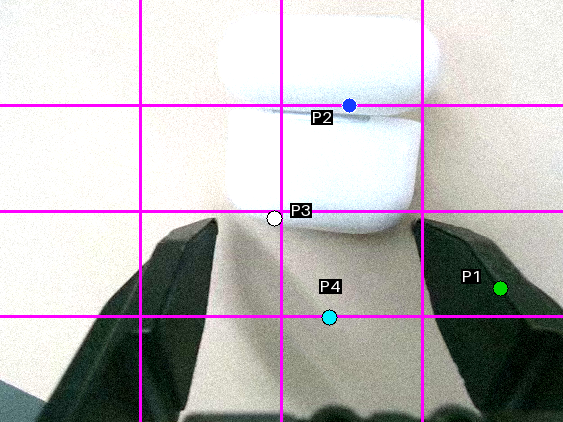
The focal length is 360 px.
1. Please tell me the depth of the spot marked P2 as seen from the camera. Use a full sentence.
The spot marked P2 is at a depth of 8.0 cm.
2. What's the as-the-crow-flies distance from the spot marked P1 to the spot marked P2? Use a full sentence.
A straight line from the spot marked P1 to the spot marked P2 would be 4.8 cm long.
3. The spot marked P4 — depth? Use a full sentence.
From the viewpoint of this photo, the spot marked P4 is 10.8 cm away.
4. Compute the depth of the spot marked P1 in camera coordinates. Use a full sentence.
The distance from the camera to the spot marked P1 is 6.4 cm.
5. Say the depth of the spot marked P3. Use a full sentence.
In camera coordinates, the spot marked P3 has a depth of 9.2 cm.
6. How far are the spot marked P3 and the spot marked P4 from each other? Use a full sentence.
The estimated distance from the spot marked P4 to the spot marked P3 is 3.9 cm.
